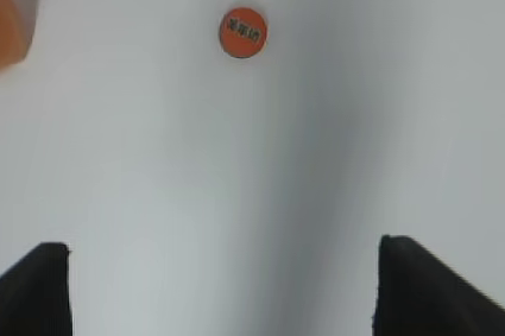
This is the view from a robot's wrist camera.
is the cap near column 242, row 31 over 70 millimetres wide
No
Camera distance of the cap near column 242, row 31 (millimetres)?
349 millimetres
